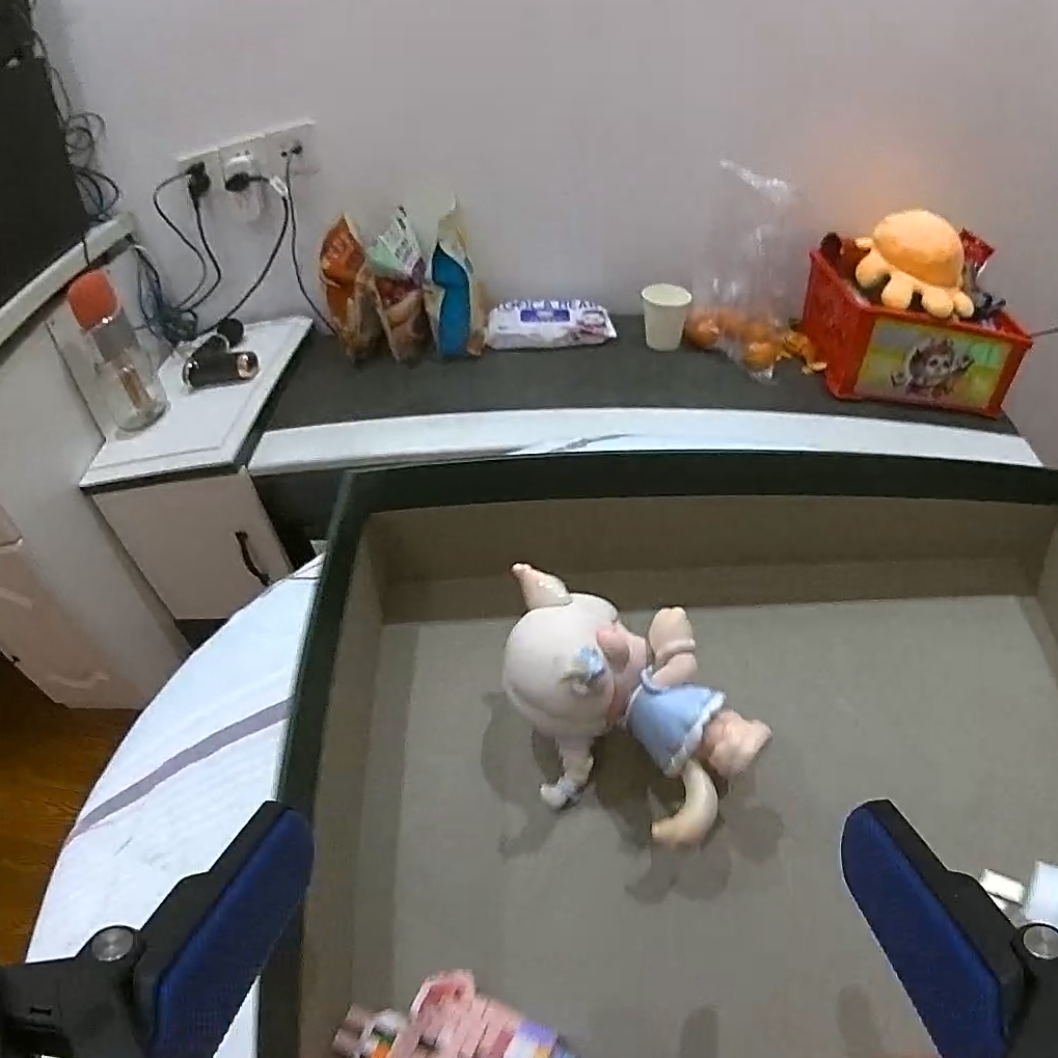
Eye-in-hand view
depth of the blue dress (m) = 0.161
the blue dress aperture needed (m) = 0.021
measured depth of the red toy crate (m) = 0.783
